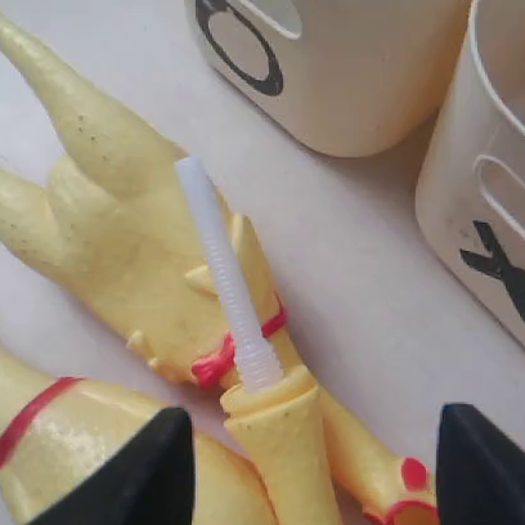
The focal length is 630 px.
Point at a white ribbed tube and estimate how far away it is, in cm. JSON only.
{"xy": [256, 359], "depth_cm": 25.2}
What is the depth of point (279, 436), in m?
0.243
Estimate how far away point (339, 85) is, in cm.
29.5
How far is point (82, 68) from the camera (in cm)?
37.4
